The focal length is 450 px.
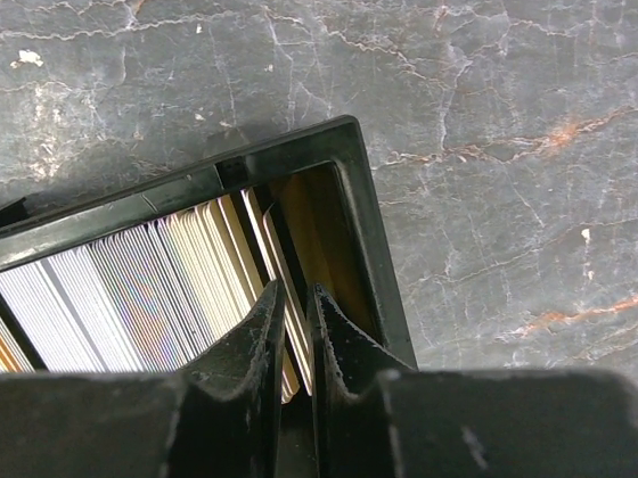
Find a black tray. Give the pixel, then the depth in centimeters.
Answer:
[360,216], 14.4 centimeters

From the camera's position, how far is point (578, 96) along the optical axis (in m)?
0.213

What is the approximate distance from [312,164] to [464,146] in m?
0.098

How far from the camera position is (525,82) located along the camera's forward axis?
20.5 cm

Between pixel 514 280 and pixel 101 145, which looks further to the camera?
pixel 514 280

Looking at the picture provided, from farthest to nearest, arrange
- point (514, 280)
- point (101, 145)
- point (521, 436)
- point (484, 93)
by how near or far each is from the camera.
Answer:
point (514, 280)
point (484, 93)
point (101, 145)
point (521, 436)

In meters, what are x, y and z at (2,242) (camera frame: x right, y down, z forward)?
(-0.090, 0.001, 0.122)

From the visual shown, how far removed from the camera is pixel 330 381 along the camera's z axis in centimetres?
7.3

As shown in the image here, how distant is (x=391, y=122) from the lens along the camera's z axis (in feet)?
0.648

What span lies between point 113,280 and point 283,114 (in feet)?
0.308

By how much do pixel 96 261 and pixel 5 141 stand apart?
0.219 feet

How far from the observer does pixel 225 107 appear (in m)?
0.181

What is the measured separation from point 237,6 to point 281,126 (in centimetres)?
4.9

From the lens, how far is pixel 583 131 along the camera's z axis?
219 millimetres

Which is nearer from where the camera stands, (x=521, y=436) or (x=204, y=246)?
(x=521, y=436)

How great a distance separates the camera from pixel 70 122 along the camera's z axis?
0.170 metres

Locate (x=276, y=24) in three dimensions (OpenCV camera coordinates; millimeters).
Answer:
(-17, -85, 176)

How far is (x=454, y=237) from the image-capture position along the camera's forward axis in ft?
0.727
